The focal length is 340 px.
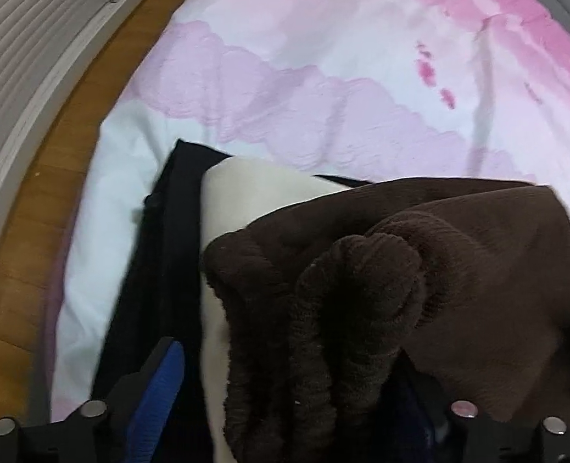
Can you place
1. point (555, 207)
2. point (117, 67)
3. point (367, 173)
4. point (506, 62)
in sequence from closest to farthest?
point (555, 207), point (367, 173), point (506, 62), point (117, 67)

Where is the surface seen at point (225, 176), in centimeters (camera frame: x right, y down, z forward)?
(-3.5, -3.3, 19.8)

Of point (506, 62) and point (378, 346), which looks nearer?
point (378, 346)

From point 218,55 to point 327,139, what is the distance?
150 mm

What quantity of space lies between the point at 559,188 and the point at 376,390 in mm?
650

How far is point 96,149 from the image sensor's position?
0.258 meters

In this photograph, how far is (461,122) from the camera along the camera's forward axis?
0.426 metres

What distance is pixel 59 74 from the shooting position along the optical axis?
31.47 inches

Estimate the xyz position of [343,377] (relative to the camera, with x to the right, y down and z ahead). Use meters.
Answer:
(0.017, 0.042, 0.091)

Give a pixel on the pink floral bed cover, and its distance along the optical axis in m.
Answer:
[335,46], 0.384 m

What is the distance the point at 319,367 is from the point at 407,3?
0.685m

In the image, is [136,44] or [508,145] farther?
[136,44]

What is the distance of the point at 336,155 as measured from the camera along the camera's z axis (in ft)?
1.108

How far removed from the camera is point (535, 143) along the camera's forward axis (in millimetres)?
483

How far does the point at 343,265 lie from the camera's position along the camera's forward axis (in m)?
0.087

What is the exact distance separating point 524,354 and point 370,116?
0.299m

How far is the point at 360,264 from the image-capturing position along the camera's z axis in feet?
0.277

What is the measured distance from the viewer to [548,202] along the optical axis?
19.2cm
